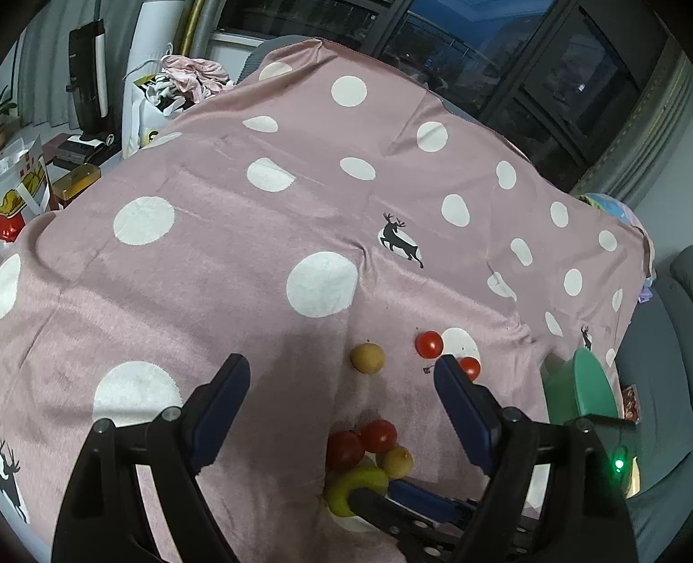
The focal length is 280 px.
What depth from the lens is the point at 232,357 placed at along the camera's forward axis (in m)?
0.103

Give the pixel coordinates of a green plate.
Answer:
(586, 387)

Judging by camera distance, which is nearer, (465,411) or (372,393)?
(465,411)

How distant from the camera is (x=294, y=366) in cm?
19.2

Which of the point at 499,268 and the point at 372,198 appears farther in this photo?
the point at 499,268

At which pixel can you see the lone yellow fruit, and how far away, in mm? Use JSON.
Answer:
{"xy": [367, 357], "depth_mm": 217}

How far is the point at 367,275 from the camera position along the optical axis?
28.0cm

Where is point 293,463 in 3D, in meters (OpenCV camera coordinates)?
(-0.031, 0.107, 0.133)

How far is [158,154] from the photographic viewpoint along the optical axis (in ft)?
0.889

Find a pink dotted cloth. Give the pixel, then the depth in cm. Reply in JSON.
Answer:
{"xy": [209, 260], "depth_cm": 22.5}

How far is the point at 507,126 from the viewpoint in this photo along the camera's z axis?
100.8 cm

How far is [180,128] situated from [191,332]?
1.235 feet

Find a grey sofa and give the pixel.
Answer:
(657, 395)

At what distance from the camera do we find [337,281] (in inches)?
9.67

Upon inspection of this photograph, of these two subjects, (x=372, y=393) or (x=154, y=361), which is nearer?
(x=154, y=361)

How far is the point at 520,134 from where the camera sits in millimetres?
1044

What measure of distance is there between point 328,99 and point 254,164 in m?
0.241

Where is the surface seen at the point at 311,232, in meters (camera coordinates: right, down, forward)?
(-0.036, -0.051, 0.282)

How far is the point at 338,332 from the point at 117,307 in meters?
0.178

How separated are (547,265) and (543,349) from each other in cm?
29.9

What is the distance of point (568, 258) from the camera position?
52.5cm
